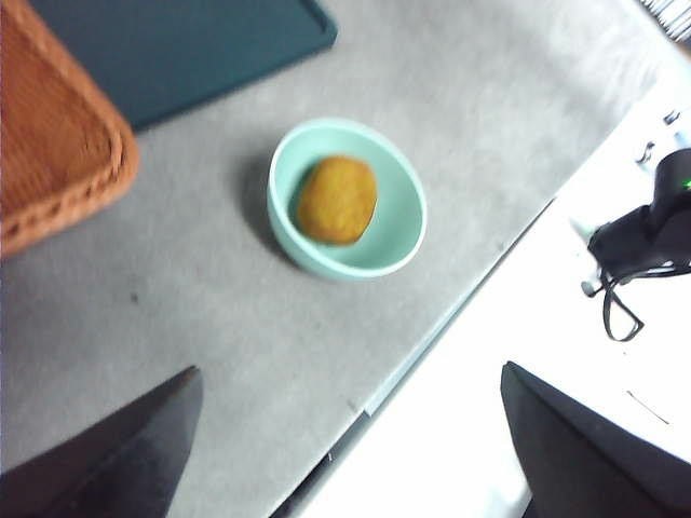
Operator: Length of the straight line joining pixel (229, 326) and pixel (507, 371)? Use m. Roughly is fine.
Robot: 0.24 m
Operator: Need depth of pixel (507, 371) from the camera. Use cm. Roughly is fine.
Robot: 12 cm
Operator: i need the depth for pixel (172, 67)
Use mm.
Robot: 379 mm
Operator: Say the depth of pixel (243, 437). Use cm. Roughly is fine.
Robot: 30 cm
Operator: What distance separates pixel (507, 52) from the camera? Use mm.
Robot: 607 mm
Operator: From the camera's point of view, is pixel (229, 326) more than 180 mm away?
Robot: yes
